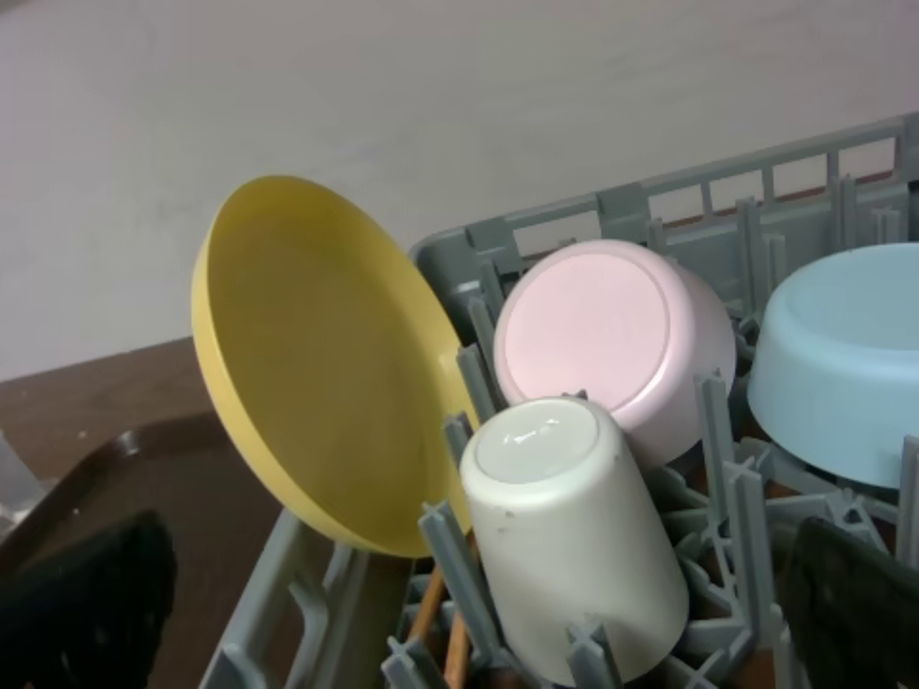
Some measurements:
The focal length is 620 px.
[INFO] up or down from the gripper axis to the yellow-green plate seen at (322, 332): down
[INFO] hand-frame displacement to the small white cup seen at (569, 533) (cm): right: 3.0, down: 6.3, forward: 7.9
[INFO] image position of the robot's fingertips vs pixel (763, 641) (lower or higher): higher
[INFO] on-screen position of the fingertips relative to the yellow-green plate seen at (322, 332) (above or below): below
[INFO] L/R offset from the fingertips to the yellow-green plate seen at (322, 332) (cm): left: 7.2
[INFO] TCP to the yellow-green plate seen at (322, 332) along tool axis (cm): 19.6
